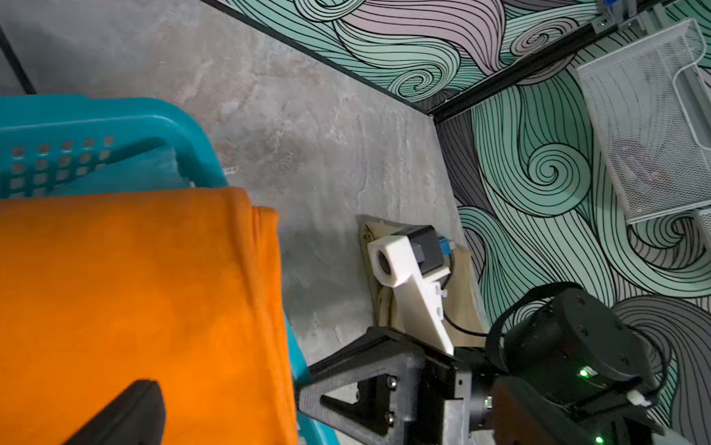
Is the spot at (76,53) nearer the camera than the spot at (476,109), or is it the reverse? spot at (76,53)
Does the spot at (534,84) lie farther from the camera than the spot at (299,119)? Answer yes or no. Yes
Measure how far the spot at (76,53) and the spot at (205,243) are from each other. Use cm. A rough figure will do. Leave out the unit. 24
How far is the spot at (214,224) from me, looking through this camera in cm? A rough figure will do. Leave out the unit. 18
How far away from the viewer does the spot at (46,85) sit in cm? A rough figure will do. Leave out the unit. 25
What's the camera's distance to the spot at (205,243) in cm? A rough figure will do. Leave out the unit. 18
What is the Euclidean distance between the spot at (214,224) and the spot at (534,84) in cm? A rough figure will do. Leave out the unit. 79
